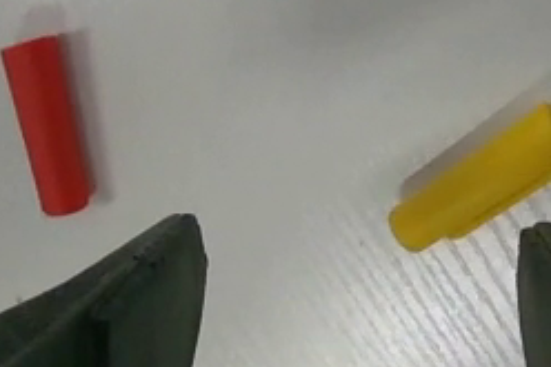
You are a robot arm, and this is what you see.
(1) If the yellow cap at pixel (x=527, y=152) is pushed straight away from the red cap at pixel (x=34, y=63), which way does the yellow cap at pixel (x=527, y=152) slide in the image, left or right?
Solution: right
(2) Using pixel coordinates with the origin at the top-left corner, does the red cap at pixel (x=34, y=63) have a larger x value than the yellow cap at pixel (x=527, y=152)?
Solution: no
